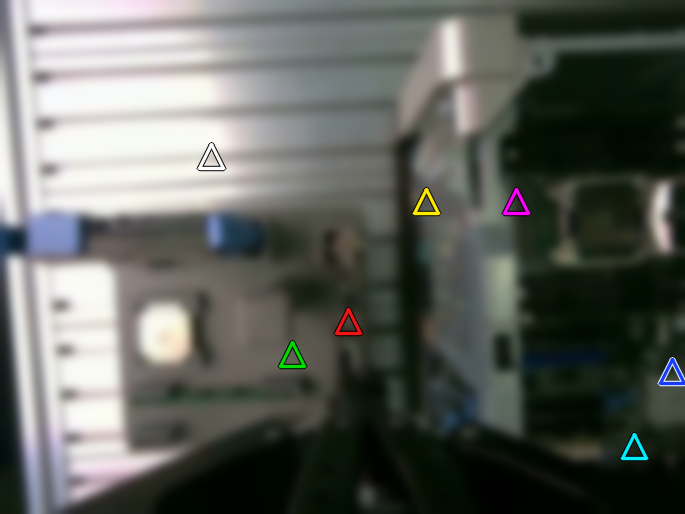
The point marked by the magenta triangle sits 14.1 inches from the camera.
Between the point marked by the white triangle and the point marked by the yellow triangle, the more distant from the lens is the point marked by the white triangle.
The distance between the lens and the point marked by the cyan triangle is 14.6 inches.
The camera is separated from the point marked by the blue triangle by 14.4 inches.
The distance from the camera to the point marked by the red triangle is 12.0 inches.
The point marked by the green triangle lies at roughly 14.6 inches from the camera.
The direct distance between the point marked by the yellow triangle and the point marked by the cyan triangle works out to 11.5 inches.
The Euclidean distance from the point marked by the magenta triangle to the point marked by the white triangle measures 10.5 inches.
